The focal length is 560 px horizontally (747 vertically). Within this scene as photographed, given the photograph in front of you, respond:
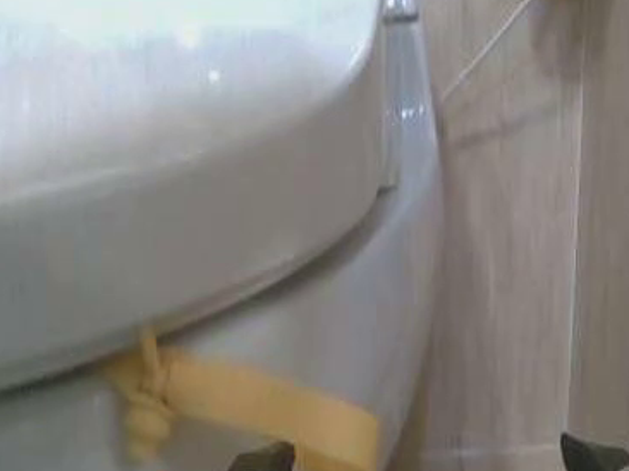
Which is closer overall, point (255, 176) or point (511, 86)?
point (255, 176)

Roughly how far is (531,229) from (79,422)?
1.981ft

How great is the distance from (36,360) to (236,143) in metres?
0.094

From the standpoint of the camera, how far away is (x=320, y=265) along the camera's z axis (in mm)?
306

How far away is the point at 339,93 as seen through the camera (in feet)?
0.959

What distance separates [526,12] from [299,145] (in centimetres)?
51.5

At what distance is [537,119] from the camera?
68.3 cm

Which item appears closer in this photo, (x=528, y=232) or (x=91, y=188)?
(x=91, y=188)

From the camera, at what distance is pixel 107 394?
0.763ft

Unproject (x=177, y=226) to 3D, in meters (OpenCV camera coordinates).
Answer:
(-0.051, -0.002, 0.224)

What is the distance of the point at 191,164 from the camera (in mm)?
225

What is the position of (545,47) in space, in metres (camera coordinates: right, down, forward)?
(0.289, -0.178, 0.670)

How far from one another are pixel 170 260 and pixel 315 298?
9.4 cm

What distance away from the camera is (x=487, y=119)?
27.33 inches

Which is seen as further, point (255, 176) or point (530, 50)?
point (530, 50)

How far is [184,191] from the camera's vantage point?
224 millimetres

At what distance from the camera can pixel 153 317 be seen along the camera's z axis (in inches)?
8.87
